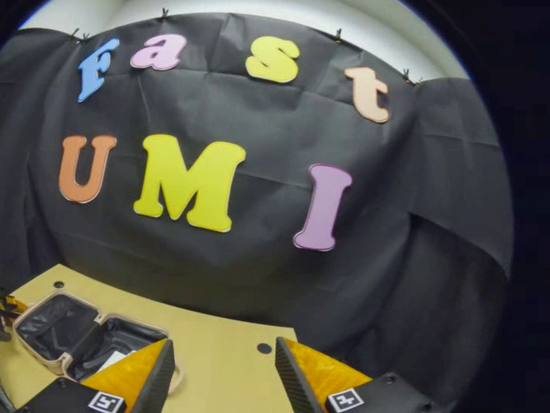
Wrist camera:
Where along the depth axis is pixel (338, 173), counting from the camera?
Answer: 81.9 cm
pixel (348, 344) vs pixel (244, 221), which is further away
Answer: Pixel (348, 344)
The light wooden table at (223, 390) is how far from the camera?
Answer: 46.1 cm
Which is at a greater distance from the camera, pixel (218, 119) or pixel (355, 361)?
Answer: Pixel (355, 361)
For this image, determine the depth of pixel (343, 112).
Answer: 81.7 cm
